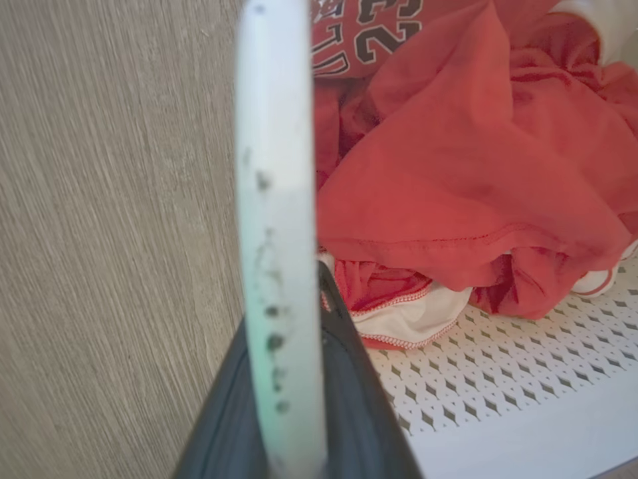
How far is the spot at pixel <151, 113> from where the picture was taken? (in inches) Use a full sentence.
The spot at pixel <151, 113> lies at roughly 7.3 inches from the camera.

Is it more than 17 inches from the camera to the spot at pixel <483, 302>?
no

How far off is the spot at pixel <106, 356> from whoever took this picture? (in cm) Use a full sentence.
The spot at pixel <106, 356> is at a depth of 21.7 centimetres.

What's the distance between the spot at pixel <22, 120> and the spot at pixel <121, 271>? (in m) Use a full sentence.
From the spot at pixel <22, 120> to the spot at pixel <121, 271> it is 0.101 metres.

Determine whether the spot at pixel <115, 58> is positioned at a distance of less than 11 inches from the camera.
yes

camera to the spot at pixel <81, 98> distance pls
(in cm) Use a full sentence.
Measured from the camera, the spot at pixel <81, 98> is 17.2 centimetres away.

